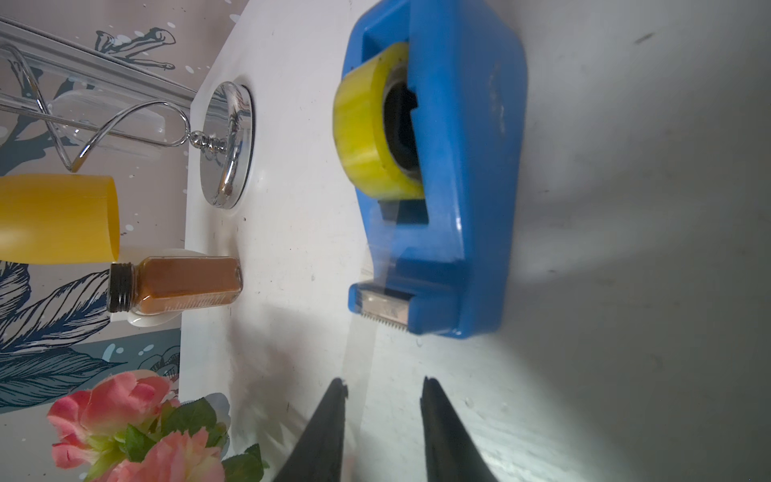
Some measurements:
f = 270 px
Width-wise, the brown jar at [170, 283] comes in at 2.0 inches.
Between the bouquet at [143, 437] and the yellow-green tape roll at [376, 173], the nearer to the camera turns out to be the yellow-green tape roll.
distance from the yellow-green tape roll at [376, 173] to the bouquet at [143, 437] is roughly 11.5 inches
